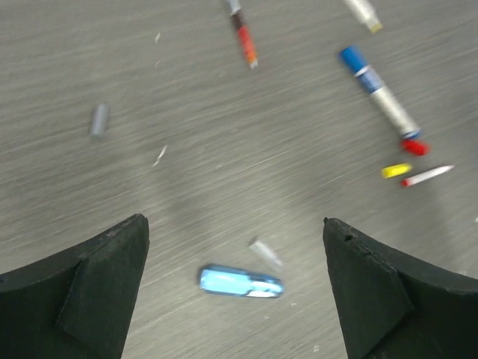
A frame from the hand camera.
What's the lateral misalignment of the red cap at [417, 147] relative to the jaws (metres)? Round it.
right: 0.23 m

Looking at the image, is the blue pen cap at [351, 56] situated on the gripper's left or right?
right

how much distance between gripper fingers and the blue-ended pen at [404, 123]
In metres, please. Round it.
0.34 m

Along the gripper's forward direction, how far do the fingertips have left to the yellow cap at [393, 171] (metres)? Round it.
0.18 m

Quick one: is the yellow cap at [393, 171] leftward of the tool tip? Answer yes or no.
no

